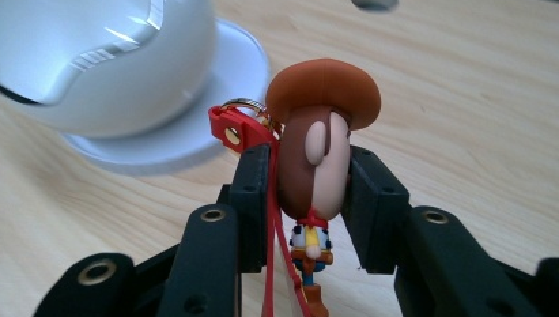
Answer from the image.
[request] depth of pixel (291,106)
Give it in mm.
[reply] 96 millimetres.
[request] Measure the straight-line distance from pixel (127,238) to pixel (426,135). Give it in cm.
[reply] 21.2 centimetres.
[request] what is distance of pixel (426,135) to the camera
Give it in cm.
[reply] 21.2 centimetres.
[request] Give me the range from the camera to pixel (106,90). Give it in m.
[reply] 0.143 metres.
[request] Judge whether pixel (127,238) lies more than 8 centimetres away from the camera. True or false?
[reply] True.
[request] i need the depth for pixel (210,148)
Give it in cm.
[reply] 20.0 centimetres.
